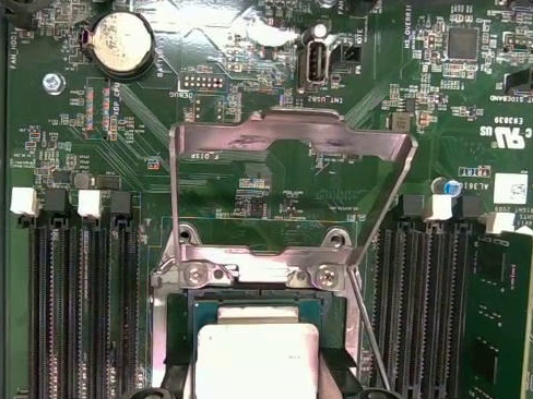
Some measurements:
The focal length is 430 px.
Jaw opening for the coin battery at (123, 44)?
22 millimetres
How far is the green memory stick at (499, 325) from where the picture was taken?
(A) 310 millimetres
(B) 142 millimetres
(B)
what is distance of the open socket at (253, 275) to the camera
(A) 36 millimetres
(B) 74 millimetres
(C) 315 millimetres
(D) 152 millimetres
(D)
